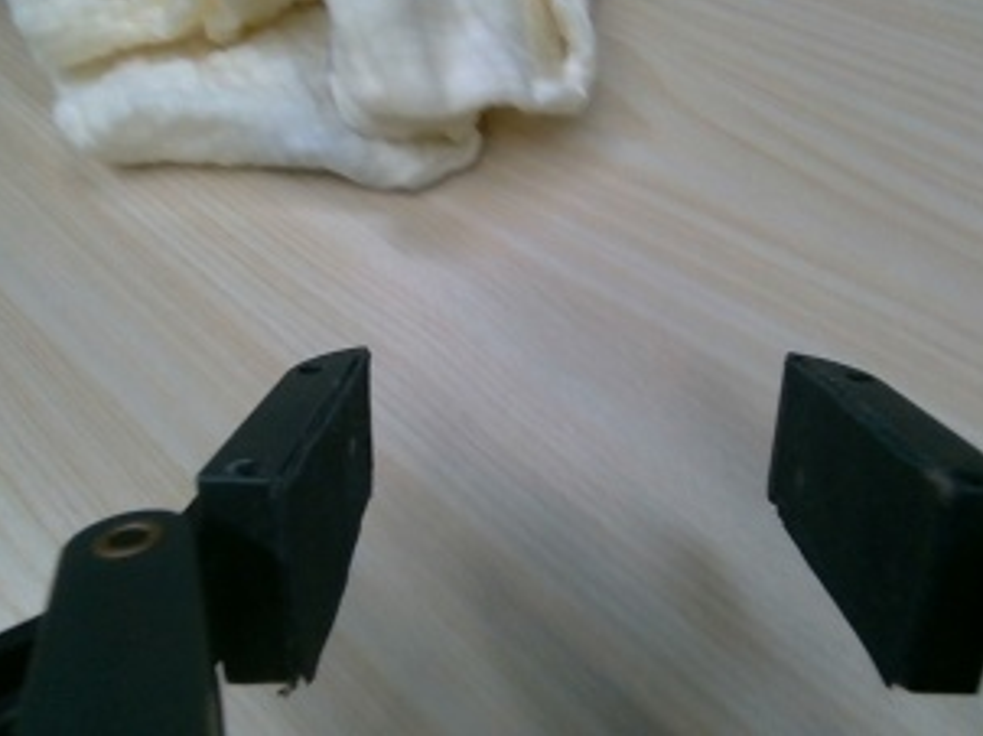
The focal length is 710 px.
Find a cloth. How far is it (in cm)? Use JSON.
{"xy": [304, 53], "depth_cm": 17.8}
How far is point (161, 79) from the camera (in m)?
0.18
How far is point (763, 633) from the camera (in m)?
0.12
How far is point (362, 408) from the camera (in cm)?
9.5
